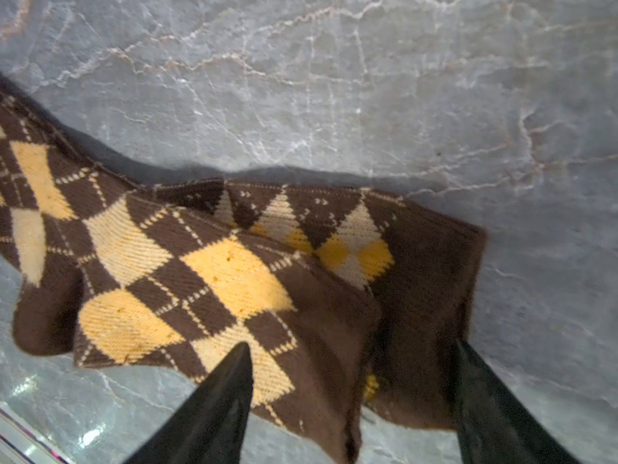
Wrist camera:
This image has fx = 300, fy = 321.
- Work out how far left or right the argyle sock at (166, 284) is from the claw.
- 3.2 in to the left
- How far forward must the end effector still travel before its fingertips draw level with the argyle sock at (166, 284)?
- around 1.5 in
